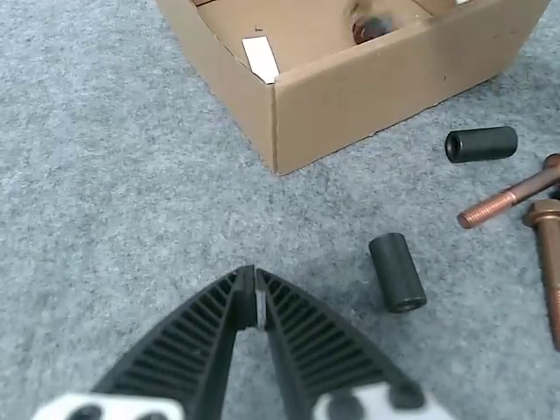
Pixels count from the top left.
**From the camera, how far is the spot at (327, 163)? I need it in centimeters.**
23.6 cm

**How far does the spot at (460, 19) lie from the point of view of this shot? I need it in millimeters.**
202 mm

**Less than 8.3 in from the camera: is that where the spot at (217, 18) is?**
no

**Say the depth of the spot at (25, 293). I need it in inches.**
7.6 in

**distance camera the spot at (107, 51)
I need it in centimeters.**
29.0 cm

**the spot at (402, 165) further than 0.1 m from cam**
yes

